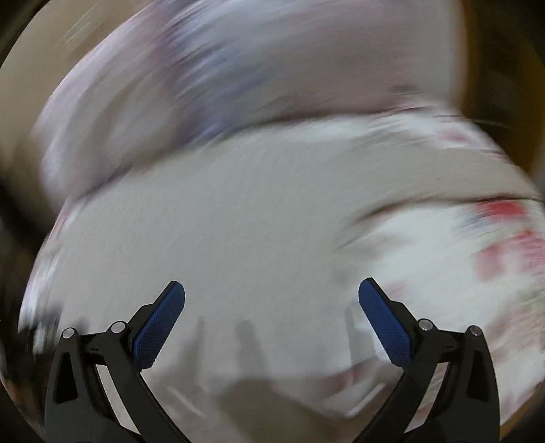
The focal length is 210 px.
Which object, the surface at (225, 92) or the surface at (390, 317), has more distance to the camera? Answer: The surface at (225, 92).
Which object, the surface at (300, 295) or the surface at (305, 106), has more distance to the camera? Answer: The surface at (305, 106).
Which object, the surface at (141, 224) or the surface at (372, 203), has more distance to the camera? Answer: The surface at (141, 224).
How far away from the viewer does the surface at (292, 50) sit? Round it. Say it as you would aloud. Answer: Twenty centimetres.
